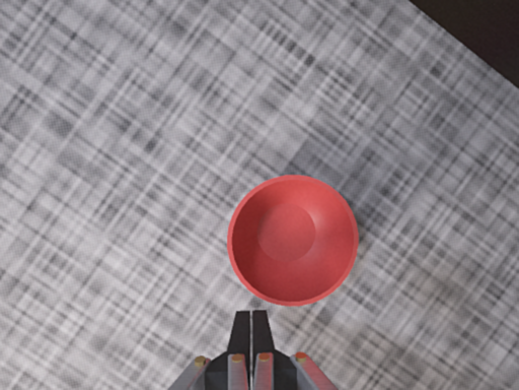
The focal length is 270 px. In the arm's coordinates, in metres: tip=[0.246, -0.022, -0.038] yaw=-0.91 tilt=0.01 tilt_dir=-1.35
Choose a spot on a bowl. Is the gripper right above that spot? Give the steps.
Bowl: pixel (292, 241)
Spot straight below the gripper: (250, 291)
Offset right in the image ≈ 0.033 m
Offset up in the image ≈ 0.039 m
Image right, in the arm's axes = (cos(yaw), sin(yaw)) = (cos(-0.91), sin(-0.91)) = (0.614, -0.790)
Image up, in the arm's axes = (-sin(yaw), cos(yaw)) = (0.790, 0.614)
Move = offset right × image right + offset up × image up = 0.033 × (0.614, -0.790) + 0.039 × (0.790, 0.614) = (0.051, -0.002) m
New position = tip + move = (0.246, -0.022) + (0.051, -0.002) = (0.297, -0.024) m
Length of the move = √(0.051² + (-0.002)²) = 0.051 m
Lined up (within 0.02 m)? 0.051 ≥ 0.02, so no
